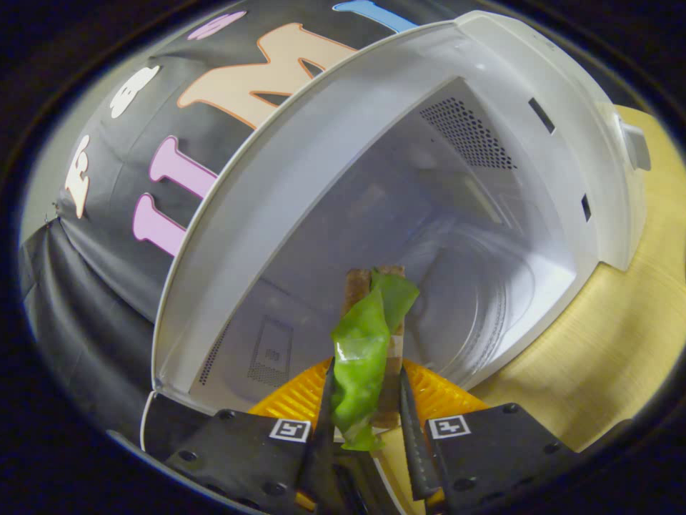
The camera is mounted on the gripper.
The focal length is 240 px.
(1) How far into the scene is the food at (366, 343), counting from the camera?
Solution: 10.4 cm
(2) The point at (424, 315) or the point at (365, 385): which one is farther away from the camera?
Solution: the point at (424, 315)
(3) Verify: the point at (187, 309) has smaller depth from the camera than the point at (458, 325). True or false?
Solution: true
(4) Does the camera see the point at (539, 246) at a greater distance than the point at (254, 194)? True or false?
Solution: true
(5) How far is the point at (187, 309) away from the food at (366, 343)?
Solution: 8.9 cm
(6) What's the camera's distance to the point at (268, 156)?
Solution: 6.8 cm
